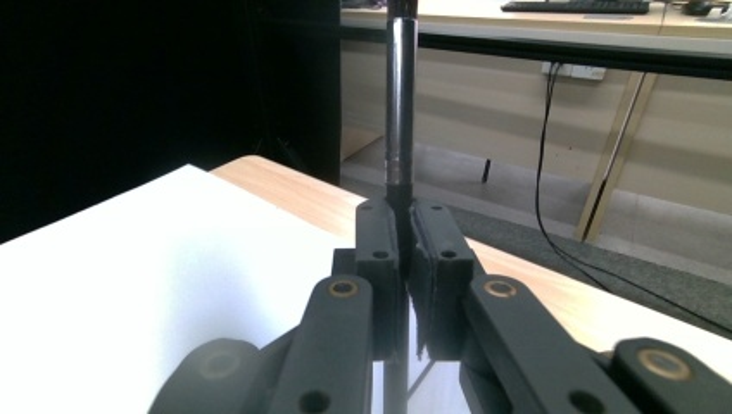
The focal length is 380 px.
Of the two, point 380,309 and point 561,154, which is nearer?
point 380,309

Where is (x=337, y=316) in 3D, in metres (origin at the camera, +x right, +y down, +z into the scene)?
(-0.005, 0.019, 0.063)

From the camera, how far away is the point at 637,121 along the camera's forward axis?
110.3cm

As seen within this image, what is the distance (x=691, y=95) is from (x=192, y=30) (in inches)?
53.91

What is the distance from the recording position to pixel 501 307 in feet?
0.21

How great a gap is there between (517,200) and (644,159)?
54.3 centimetres

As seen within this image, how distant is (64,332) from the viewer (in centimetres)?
29.5

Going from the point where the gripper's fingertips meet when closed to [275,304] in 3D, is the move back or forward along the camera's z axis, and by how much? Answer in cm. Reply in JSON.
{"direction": "forward", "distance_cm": 19.8}

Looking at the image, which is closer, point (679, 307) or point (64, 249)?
point (64, 249)

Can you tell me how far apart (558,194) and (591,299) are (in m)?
1.49

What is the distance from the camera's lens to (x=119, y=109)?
92.4cm

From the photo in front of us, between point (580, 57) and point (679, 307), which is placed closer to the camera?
point (580, 57)

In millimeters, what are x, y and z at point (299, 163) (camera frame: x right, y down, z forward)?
(-256, -167, 1457)

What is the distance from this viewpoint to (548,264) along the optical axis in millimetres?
1316

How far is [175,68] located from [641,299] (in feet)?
5.08

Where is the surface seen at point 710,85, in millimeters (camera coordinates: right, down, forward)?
(901, -316, 975)

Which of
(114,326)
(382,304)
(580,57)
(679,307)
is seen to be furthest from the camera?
(679,307)

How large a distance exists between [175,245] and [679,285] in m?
1.48

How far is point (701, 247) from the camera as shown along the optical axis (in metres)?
1.34

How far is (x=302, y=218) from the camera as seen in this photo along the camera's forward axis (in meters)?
0.45

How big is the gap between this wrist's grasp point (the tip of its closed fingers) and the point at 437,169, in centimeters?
183.5

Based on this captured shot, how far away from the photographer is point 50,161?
0.83 m

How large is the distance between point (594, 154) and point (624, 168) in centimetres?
9.5

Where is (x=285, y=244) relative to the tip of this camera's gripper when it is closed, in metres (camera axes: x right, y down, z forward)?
(-0.089, 0.032, 0.264)

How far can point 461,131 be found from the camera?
1.45 metres

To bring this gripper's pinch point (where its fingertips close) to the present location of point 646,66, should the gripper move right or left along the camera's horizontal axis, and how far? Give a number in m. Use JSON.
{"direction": "right", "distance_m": 0.537}

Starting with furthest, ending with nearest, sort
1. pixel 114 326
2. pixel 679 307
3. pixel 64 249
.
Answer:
pixel 679 307
pixel 64 249
pixel 114 326
